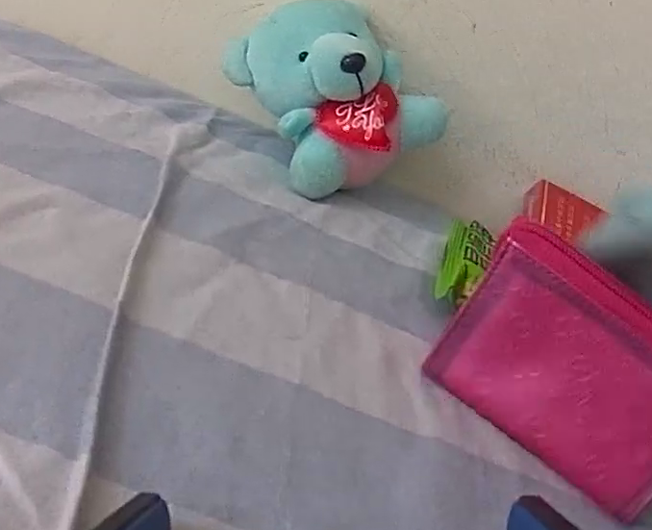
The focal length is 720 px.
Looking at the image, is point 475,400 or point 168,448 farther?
point 475,400

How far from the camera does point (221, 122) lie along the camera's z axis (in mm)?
386

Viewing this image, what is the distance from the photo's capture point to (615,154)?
42.3 cm

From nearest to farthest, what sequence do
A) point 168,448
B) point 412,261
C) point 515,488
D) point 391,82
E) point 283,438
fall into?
point 168,448
point 283,438
point 515,488
point 412,261
point 391,82

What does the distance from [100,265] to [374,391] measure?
0.10 metres

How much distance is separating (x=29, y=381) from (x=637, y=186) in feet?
1.27

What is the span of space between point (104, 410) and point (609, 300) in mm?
159

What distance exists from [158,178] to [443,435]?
0.510ft

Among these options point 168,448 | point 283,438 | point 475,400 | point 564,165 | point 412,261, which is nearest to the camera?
point 168,448

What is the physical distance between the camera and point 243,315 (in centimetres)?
23.9

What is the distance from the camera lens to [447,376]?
0.24 m

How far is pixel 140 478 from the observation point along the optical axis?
0.16 metres

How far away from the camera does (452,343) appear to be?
242 mm

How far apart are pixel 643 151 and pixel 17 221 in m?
0.36

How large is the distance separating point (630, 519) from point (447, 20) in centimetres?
28.3

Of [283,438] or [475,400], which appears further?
[475,400]

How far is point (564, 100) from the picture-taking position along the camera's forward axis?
1.342ft

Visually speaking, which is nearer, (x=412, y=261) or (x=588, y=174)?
(x=412, y=261)

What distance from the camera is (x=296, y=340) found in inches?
9.39

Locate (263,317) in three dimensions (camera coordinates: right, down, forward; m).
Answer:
(-0.021, 0.018, 0.242)

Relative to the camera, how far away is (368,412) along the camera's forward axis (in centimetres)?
22.3

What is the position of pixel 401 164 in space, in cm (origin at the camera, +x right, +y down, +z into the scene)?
(4.6, -6.2, 43.4)

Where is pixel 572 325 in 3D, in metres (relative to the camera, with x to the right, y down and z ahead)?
(0.081, 0.019, 0.227)
